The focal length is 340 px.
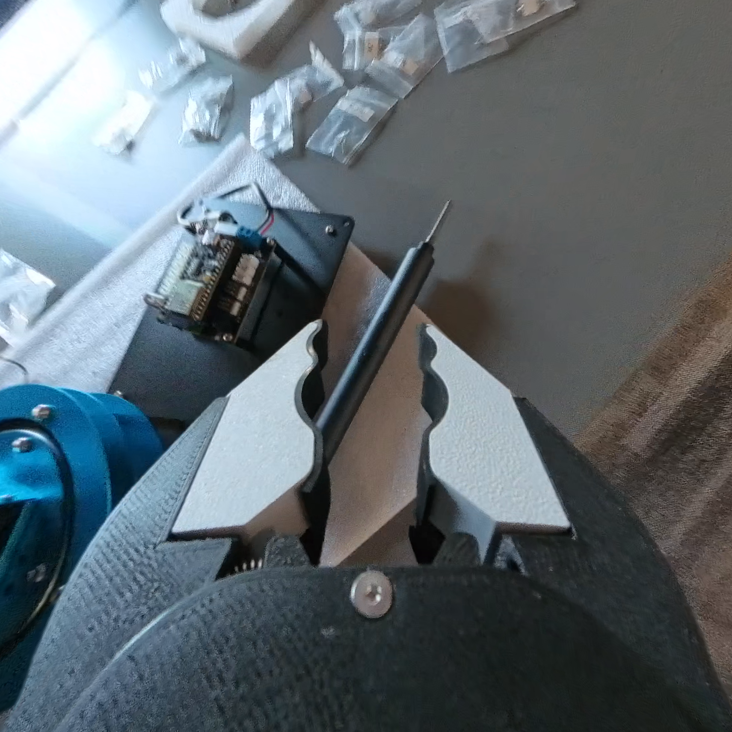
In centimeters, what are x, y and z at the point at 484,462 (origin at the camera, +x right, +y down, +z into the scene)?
(2.6, 2.1, 7.5)

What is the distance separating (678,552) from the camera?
0.931m

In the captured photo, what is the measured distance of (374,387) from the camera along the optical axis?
19.5 centimetres

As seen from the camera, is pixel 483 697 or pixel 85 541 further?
pixel 85 541

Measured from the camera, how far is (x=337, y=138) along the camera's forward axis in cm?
24.5

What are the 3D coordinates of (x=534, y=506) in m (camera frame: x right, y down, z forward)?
(0.033, 0.027, 0.066)

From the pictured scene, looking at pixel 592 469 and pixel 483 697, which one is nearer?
pixel 483 697

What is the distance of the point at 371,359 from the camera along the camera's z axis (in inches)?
7.22

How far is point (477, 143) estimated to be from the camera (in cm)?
21.5

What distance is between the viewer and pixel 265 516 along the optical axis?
6.7 centimetres

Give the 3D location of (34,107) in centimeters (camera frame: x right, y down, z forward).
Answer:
(-35.3, -27.8, 37.2)

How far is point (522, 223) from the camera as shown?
0.639 ft

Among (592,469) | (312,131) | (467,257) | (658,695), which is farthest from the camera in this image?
(312,131)

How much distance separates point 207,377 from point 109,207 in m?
0.205

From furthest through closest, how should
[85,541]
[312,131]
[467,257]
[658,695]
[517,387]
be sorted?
[312,131] > [467,257] > [517,387] > [85,541] > [658,695]

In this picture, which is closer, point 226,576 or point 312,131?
point 226,576

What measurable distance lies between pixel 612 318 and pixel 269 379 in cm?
17.2

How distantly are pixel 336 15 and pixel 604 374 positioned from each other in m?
0.345

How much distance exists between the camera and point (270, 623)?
0.049m

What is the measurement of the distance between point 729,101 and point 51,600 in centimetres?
38.6

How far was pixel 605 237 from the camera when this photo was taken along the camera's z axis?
180 mm

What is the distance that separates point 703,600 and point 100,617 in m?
1.381
